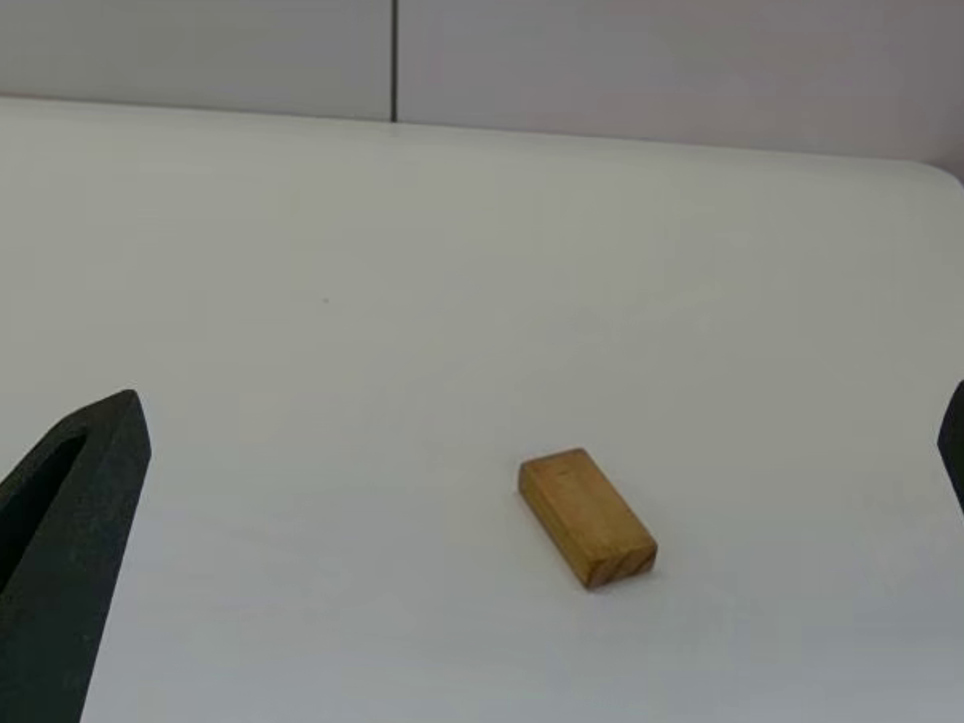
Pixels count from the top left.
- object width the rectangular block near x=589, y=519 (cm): 3
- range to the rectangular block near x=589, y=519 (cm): 37
